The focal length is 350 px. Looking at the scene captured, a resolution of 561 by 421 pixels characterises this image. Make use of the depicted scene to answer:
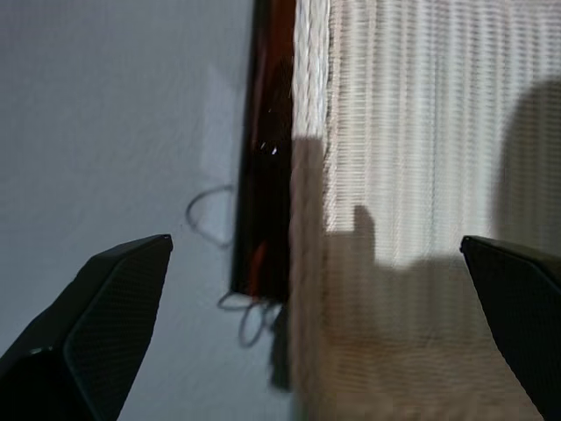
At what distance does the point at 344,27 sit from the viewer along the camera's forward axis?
0.792 ft

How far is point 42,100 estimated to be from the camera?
58.2cm

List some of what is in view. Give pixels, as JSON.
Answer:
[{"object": "dark brown strip", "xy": [267, 149]}]

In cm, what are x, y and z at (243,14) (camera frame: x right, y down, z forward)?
(-5.9, -33.8, 57.7)

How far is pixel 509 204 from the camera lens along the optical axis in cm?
25.2

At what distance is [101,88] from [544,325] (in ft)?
2.179

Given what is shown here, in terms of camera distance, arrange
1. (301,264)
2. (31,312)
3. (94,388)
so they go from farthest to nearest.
(31,312) → (301,264) → (94,388)

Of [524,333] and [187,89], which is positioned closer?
[524,333]

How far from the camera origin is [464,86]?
0.250 m

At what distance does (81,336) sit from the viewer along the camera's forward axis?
0.064 m

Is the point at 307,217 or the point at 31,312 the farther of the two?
the point at 31,312

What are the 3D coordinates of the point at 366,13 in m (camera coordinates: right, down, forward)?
(0.063, -0.143, 0.242)

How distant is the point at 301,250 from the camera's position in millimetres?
191

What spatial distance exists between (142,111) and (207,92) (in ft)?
0.376

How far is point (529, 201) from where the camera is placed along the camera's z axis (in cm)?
25.3

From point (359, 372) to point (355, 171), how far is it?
0.437 feet

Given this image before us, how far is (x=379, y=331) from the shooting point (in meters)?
0.241

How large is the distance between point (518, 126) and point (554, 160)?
0.038 m
